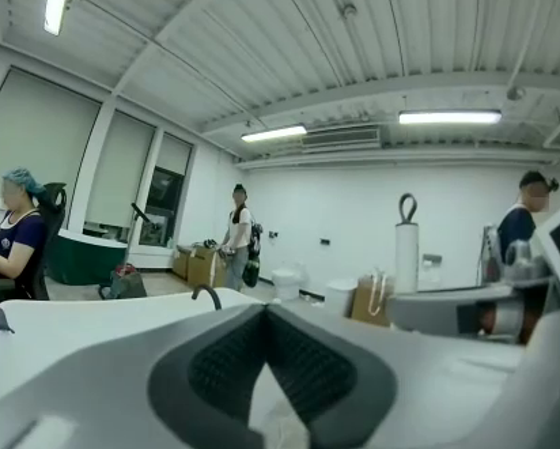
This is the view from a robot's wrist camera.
Where along the depth axis is the point at x=351, y=279, counting from the camera? (in metres) Digits only. 3.03
Give the depth of the point at x=89, y=105 relative to the camera. (in metres) Digits only. 1.91
What's the distance from my viewpoint to the point at x=245, y=109? (in metres) Digits only. 2.40
whether the point at x=196, y=222 is farther from the viewer than the point at x=133, y=238
Answer yes or no. yes
Distance from camera: which is greater, the point at x=413, y=67 or the point at x=355, y=151? point at x=355, y=151
What distance separates the point at x=89, y=105 from the point at x=133, y=238? (in metres) Digits only. 2.19
The point at x=413, y=67 to the point at x=245, y=109, how far? (in metres) Digits only. 2.03
If you measured straight from the point at x=196, y=222 to the point at x=351, y=279 with a ruler, what would you get? (in metres) Digits only. 2.89
